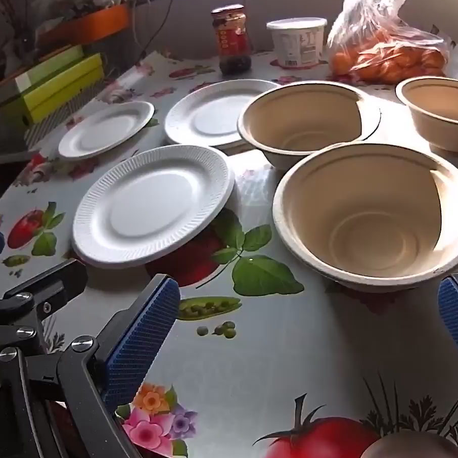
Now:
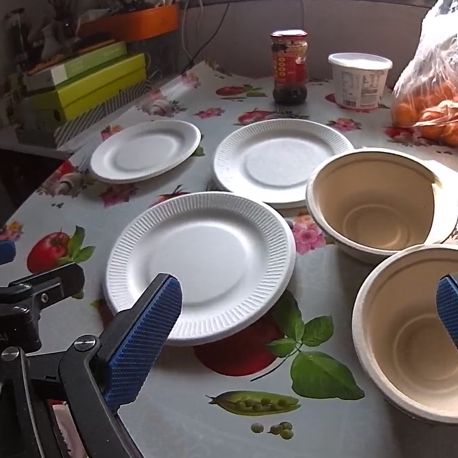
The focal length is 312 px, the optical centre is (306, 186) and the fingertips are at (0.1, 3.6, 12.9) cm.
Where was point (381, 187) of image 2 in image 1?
[313, 114]
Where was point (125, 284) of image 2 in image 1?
[89, 232]
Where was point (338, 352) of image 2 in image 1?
[276, 252]
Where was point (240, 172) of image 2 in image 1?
[189, 129]
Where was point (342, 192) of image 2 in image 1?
[276, 124]
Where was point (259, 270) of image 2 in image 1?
[203, 198]
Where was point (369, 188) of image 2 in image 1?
[301, 118]
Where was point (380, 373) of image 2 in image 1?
[310, 255]
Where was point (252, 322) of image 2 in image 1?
[194, 236]
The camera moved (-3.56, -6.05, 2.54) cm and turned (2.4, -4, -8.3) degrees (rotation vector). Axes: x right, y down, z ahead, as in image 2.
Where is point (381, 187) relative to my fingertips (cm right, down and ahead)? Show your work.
Match in image 1: (313, 114)
Lens distortion: small
Corrected for the turn = (313, 114) rotated by (-2.4, 4, 8.3) degrees = (344, 131)
Parallax in y = 131 - 187 = -56 px
Pixels from centre = 131 - 186 = -55 px
Depth = (focal length * move down - pixels from centre * move ahead) / parallax = (312 * (-6.05) - (-55) * 2.54) / (-56) = (-1887.6 - (-139.7)) / (-56) = -1747.9 / (-56) = 31.2 cm
Right of the camera ~ 7.7 cm
Down from the camera ~ 0.1 cm
From the fingertips = (right, down, depth) - fingertips = (7.7, 0.1, 31.2) - (0.1, 3.6, 12.9) = (7.6, -3.5, 18.3) cm
Between the fingers? no
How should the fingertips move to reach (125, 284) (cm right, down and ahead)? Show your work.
Match in image 1: (89, 232)
Lens distortion: too large to triangulate
Depth ~ 22.7 cm
Right of the camera ~ -15.7 cm
Down from the camera ~ 8.5 cm
From the fingertips = (right, down, depth) - fingertips = (-15.7, 8.5, 22.7) - (0.1, 3.6, 12.9) = (-15.8, 4.9, 9.8) cm
Between the fingers? no
